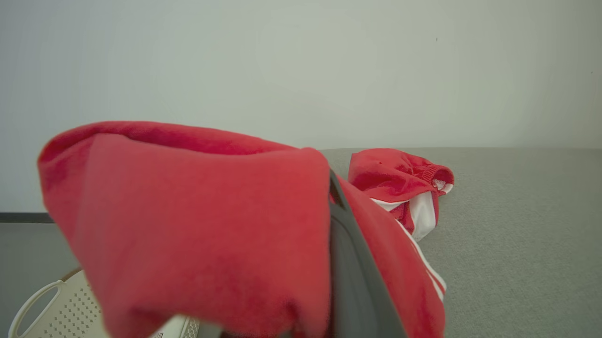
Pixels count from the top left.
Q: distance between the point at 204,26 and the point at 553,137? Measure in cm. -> About 98.7 centimeters.
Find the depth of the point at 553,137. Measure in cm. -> About 64.5 centimeters.
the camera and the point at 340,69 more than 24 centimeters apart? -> Yes.
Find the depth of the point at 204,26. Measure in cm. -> About 49.3 centimeters.
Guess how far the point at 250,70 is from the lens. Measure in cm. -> About 54.5 centimeters.
